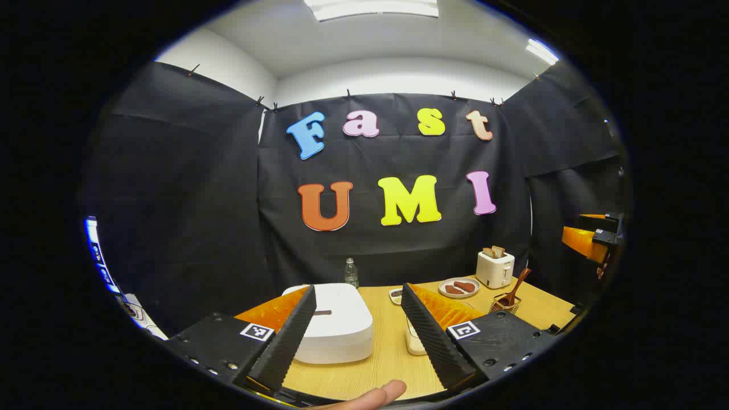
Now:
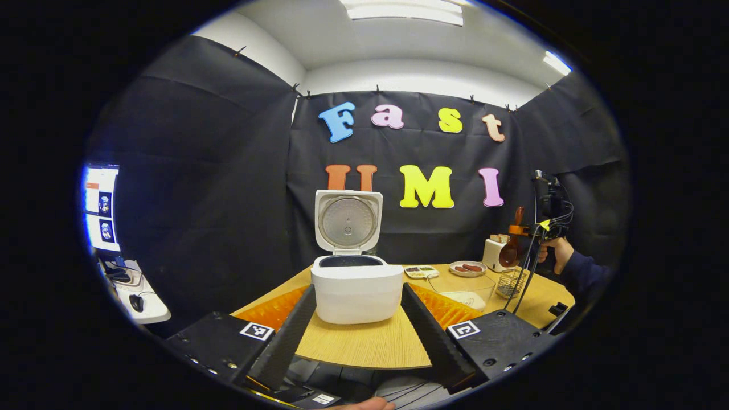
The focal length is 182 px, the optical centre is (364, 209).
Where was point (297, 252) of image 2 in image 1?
[279, 279]
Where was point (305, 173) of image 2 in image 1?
[277, 196]
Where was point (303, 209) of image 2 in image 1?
[279, 235]
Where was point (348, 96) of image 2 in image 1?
[316, 105]
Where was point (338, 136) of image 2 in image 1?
[308, 151]
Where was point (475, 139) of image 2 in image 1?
[460, 140]
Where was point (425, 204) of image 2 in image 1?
[409, 219]
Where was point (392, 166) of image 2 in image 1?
[369, 180]
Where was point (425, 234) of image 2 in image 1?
[412, 252]
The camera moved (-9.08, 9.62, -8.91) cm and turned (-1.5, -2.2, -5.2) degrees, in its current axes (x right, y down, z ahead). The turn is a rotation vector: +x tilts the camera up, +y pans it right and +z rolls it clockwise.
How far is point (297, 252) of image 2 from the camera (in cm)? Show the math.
Match in image 1: (279, 279)
Lens distortion: too large to triangulate
Estimated depth ≈ 112.3 cm
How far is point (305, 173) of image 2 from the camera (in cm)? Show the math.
Match in image 1: (277, 196)
Lens distortion: too large to triangulate
Estimated depth ≈ 110.9 cm
